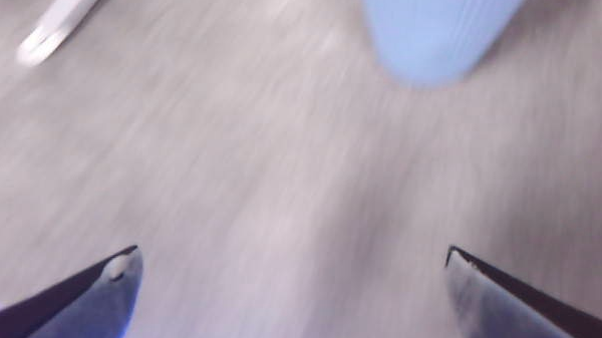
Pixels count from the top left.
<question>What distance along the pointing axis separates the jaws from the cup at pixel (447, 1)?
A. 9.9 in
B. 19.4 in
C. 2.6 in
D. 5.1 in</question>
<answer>C</answer>
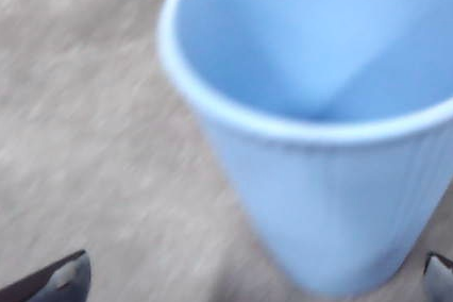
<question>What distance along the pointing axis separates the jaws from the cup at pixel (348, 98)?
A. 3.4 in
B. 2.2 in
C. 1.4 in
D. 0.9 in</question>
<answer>B</answer>
